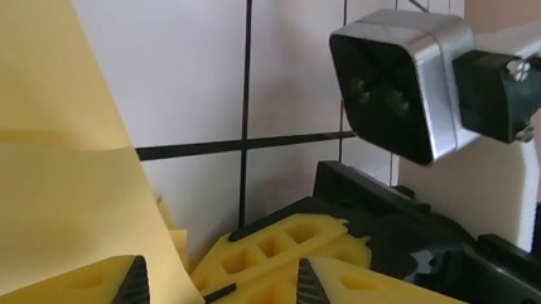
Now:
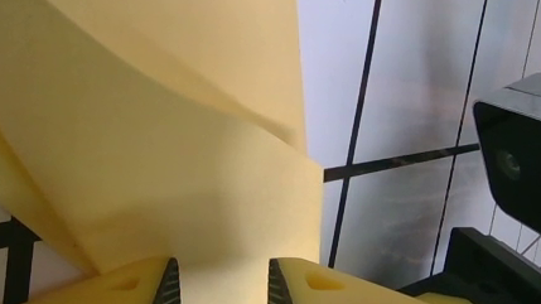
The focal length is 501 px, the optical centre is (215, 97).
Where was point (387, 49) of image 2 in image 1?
[263, 49]
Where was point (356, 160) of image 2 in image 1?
[249, 135]
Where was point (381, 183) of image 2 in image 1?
[275, 156]
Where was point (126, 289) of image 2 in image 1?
on the gripper
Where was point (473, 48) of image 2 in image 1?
hidden
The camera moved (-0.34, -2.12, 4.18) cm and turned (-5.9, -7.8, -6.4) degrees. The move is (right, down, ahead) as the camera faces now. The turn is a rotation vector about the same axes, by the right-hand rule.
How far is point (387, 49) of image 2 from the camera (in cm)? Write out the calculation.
In image 1: (263, 49)
Lens distortion: small
With the camera's turn undone = (263, 49) rotated by (5.9, 7.8, 6.4) degrees = (343, 4)
Shift in y = 4 - 49 = -45 px
Pixels from centre = 4 - 97 = -93 px
Depth = (focal length · move down - pixels from centre · move ahead) / shift = (501 · (-2.12) - (-93) · 4.18) / (-45) = (-1062.12 - (-388.74)) / (-45) = -673.38 / (-45) = 15.0 cm
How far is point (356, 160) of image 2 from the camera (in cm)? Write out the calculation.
In image 1: (249, 135)
Lens distortion: small
With the camera's turn undone = (249, 135) rotated by (5.9, 7.8, 6.4) degrees = (317, 91)
Shift in y = 91 - 160 = -69 px
Pixels from centre = 91 - 97 = -6 px
Depth = (focal length · move down - pixels from centre · move ahead) / shift = (501 · (-2.12) - (-6) · 4.18) / (-69) = (-1062.12 - (-25.08)) / (-69) = -1037.04 / (-69) = 15.0 cm
